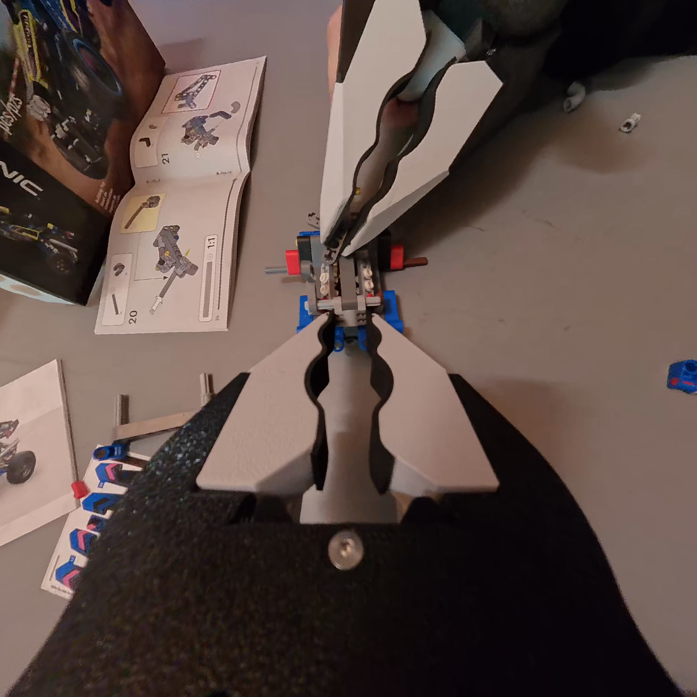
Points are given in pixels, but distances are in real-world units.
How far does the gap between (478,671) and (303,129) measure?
0.998 feet

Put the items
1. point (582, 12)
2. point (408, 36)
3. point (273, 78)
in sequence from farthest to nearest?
point (273, 78)
point (582, 12)
point (408, 36)

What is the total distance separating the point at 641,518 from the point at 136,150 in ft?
1.343

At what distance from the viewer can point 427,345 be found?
0.174 meters

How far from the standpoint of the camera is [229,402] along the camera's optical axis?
0.085 m

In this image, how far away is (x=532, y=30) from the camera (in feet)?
0.405

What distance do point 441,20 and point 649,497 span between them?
0.241m

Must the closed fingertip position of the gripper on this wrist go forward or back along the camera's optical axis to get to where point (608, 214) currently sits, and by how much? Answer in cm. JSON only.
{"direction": "forward", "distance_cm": 2.7}

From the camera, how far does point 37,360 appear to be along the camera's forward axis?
21.2cm

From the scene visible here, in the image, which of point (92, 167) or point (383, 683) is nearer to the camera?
point (383, 683)

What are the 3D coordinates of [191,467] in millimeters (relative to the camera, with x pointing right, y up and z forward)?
(-36, -27, 67)

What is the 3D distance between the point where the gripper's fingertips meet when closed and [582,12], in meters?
0.241

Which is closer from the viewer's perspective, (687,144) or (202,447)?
(202,447)

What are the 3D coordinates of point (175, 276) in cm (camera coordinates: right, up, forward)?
(-12.4, 5.1, 20.9)

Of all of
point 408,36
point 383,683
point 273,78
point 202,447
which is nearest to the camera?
point 383,683

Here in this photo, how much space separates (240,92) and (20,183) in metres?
0.181

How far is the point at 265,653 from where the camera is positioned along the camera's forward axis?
0.040m

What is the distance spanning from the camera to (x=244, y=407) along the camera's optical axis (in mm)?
83

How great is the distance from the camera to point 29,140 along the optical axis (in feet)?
0.580

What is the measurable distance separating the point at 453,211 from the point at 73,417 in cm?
29.0

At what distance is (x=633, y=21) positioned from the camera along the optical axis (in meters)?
0.181

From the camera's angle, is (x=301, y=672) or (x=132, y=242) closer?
(x=301, y=672)

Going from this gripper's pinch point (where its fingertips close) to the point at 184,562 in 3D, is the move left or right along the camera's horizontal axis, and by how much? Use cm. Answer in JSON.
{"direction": "left", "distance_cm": 2.7}

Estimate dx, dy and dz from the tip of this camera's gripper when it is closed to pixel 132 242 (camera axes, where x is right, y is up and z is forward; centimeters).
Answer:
(-16.3, 6.6, 6.8)

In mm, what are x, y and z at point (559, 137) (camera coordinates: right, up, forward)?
(145, 145, 200)

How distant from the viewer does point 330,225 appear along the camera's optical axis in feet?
0.480

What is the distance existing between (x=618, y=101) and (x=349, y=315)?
0.245 metres
